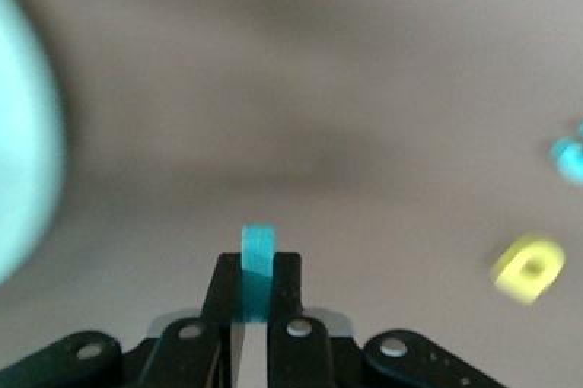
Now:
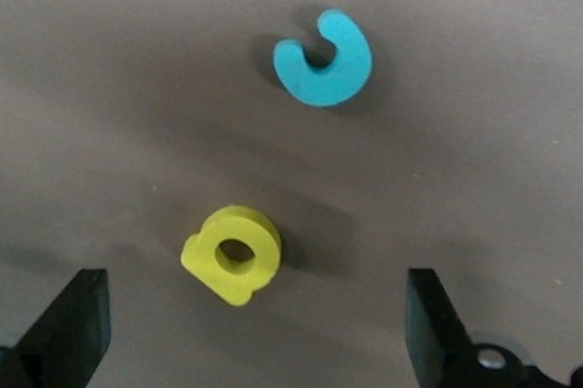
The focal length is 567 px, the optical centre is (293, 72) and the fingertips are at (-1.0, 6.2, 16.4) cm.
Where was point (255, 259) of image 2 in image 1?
[544, 269]
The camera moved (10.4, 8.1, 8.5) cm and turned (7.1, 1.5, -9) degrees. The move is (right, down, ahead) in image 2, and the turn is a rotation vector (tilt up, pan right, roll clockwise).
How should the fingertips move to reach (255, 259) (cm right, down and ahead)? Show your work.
In image 1: (544, 269)
Lens distortion: small
With the camera's turn undone = (544, 269) rotated by (-7.1, -1.5, 9) degrees = (499, 387)
Shift in x = 499 - 255 = 244 px
Pixels from centre = 499 - 293 = 206 px
Depth = (focal length × move right - pixels from centre × move ahead) / shift = (567 × 10.4 - 206 × 8.5) / 244 = (5896.8 - 1751) / 244 = 4145.8 / 244 = 17.0 cm
Right of the camera = (x - centre x) × depth / focal length = (255 - 293) × 17.0 / 567 = -1.1 cm
Down from the camera = (y - centre y) × depth / focal length = (259 - 72) × 17.0 / 567 = 5.6 cm
Offset = (right, down, depth) - fingertips = (-1.1, 5.6, 17.0) - (-1.0, 6.2, 16.4) = (-0.1, -0.6, 0.6) cm
Between the fingers? maybe
